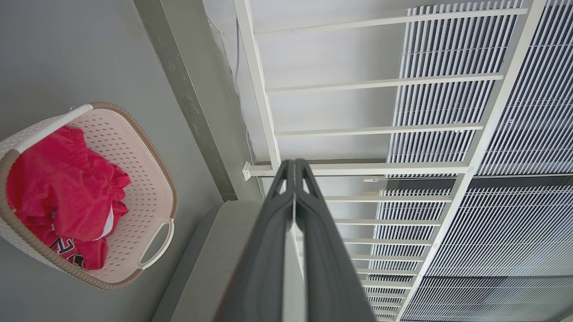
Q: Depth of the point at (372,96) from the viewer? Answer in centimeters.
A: approx. 99.3 cm
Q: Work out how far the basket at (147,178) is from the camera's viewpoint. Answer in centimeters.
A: approx. 46.3 cm
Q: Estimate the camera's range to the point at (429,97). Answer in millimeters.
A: approx. 766 mm
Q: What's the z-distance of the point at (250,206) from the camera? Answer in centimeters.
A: approx. 73.9 cm
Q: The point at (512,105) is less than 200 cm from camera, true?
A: yes
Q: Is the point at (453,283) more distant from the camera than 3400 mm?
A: no
